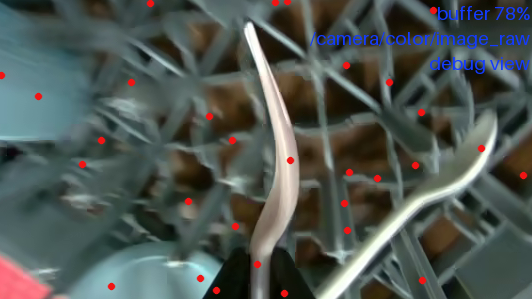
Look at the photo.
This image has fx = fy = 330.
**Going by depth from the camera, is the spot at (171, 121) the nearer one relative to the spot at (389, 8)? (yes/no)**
no

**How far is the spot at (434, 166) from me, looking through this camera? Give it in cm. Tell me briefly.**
17.2 centimeters or so.

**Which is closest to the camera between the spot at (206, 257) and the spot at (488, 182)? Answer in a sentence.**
The spot at (488, 182) is in front.

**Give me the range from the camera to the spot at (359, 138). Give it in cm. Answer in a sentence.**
The camera is 20.5 centimeters from the spot at (359, 138).

